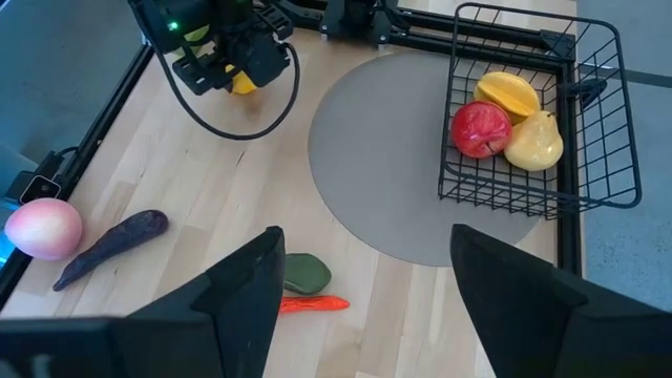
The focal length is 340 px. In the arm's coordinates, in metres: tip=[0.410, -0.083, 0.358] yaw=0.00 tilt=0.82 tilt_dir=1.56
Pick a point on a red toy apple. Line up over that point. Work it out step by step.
Red toy apple: pixel (481, 129)
Spot straight below the gripper: (342, 329)
Error right in the picture ≈ 0.196 m
Error up in the picture ≈ 0.255 m
Picture right, in the arm's axes = (cos(yaw), sin(yaw)) = (cos(0.00), sin(0.00)) = (1.000, 0.000)
Picture up, in the arm's axes = (-sin(yaw), cos(yaw)) = (0.000, 1.000)
Move = error right × picture right + error up × picture up = 0.196 × (1.000, 0.000) + 0.255 × (0.000, 1.000) = (0.196, 0.255) m
New position = tip + move = (0.410, -0.083) + (0.196, 0.255) = (0.606, 0.172) m
Length of the move = √(0.196² + 0.255²) = 0.322 m
Lined up already (within 0.02 m)? 0.322 ≥ 0.02, so no
